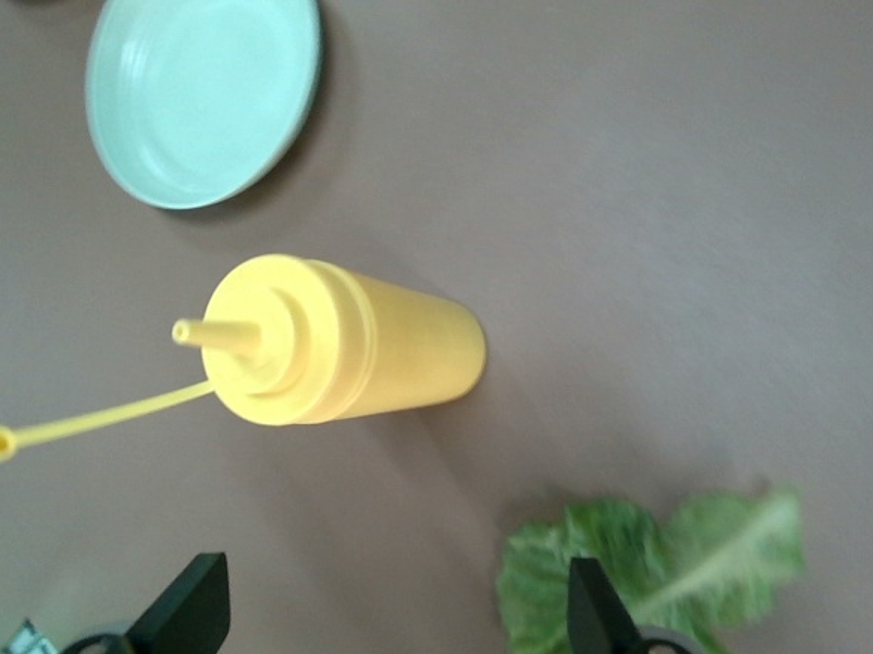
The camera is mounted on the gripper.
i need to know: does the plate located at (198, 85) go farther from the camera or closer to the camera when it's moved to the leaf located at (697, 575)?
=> closer
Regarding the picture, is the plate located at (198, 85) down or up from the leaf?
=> up
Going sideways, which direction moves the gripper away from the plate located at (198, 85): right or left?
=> right
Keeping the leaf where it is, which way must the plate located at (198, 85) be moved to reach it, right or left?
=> right
